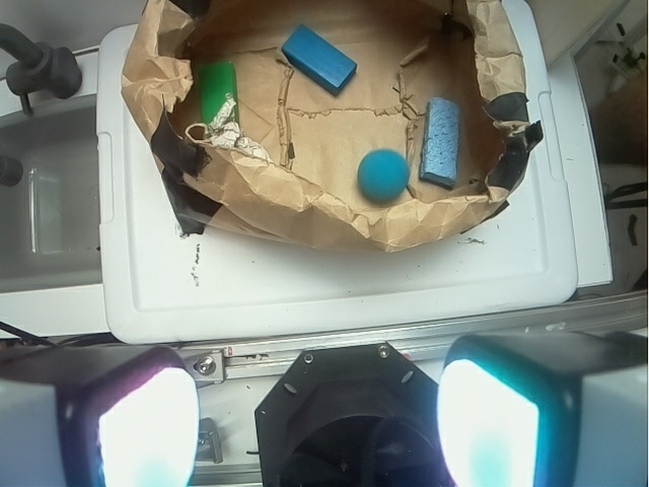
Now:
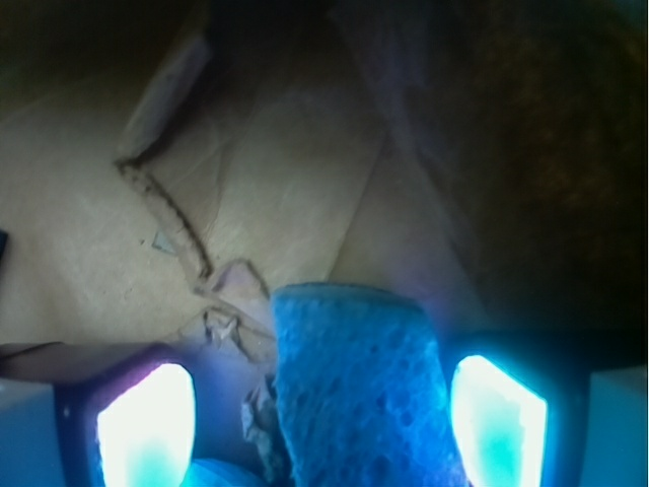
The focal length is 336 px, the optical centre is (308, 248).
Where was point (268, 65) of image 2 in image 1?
[433, 55]
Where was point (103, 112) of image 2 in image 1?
[389, 52]
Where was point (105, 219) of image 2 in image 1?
[383, 77]
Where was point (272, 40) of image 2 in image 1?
[436, 49]
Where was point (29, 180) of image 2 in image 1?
[365, 61]
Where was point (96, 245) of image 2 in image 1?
[379, 82]
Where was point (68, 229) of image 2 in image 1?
[373, 76]
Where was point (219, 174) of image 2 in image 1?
[414, 76]
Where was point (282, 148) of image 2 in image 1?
[430, 75]
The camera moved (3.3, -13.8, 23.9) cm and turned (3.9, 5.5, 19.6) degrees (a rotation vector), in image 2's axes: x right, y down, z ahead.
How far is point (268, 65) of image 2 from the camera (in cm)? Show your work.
Match in image 1: (433, 55)
Lens distortion: too large to triangulate
Depth by eye ≈ 7.5 cm
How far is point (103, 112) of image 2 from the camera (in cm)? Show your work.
Match in image 1: (389, 52)
Lens distortion: too large to triangulate
Depth by eye ≈ 7.6 cm
